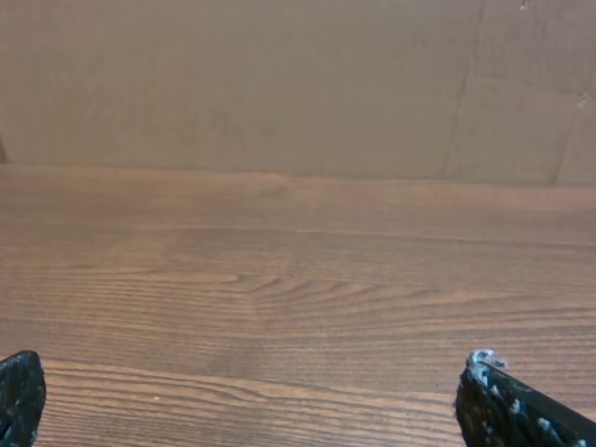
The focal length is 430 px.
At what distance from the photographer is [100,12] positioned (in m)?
0.535

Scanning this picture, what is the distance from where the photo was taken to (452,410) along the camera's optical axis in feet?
0.948

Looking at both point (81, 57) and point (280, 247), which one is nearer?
point (280, 247)

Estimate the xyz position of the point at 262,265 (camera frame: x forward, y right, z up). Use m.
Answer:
(0.424, -0.037, -0.042)

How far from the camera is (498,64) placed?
1.816 ft

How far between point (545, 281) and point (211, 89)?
452 mm

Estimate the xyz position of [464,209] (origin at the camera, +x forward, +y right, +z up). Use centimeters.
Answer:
(54.5, 20.2, 1.8)

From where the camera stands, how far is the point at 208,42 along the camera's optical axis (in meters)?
0.550

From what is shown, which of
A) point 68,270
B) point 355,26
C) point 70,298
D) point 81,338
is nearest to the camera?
point 81,338

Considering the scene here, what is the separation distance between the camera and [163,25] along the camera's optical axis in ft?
1.775

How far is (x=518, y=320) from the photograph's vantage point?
0.370 meters

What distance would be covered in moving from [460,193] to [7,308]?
53.6 centimetres

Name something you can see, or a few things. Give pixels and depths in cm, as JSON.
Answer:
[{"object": "back wall", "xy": [256, 70], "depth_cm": 56.4}]

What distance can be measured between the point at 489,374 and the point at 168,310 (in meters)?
0.313

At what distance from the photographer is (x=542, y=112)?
1.899 ft

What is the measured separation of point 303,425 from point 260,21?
1.541ft

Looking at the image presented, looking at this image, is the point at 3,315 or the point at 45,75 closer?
the point at 3,315

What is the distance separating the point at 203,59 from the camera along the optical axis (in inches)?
22.04
